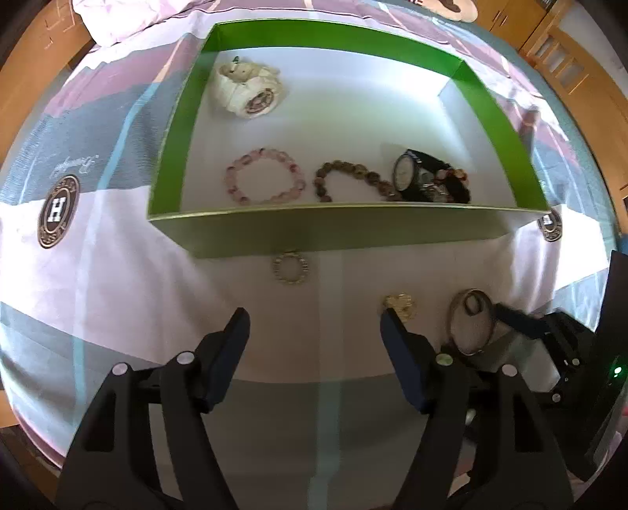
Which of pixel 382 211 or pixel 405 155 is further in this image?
pixel 405 155

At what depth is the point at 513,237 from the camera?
0.193 metres

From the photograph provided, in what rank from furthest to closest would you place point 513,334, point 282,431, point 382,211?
point 513,334, point 282,431, point 382,211

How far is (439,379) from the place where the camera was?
0.067m

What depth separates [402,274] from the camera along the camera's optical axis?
0.563 feet

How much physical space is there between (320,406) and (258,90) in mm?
235

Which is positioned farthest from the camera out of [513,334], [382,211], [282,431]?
[513,334]

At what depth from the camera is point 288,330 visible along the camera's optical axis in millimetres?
150

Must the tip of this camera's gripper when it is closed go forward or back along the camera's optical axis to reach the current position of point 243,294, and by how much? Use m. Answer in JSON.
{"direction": "forward", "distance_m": 0.022}

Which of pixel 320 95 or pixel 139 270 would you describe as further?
pixel 320 95

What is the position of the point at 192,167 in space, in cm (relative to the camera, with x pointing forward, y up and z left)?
(16.4, 6.4, 9.5)

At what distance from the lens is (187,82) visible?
0.358 feet

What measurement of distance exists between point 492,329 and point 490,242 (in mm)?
85

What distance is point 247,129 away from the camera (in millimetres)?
186

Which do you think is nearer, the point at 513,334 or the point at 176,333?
the point at 176,333

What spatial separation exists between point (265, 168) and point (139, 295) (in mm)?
136

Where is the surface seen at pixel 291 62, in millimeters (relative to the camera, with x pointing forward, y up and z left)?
(198, 197, 24)

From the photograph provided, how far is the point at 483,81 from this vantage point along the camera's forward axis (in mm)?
308

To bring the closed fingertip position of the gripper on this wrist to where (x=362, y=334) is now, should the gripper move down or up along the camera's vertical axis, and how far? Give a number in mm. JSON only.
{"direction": "down", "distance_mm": 23}

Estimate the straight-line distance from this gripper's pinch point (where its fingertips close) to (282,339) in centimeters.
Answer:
3.6

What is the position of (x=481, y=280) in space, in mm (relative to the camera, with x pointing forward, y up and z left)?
(181, -29, -154)

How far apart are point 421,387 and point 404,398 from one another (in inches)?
4.22

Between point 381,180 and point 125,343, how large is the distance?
0.794 feet

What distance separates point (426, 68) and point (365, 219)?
0.795 ft

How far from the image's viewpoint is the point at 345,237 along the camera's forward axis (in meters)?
0.140

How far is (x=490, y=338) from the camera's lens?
0.168 meters

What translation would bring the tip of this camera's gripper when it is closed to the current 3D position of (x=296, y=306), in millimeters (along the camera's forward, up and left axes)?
(24, -3, 11)
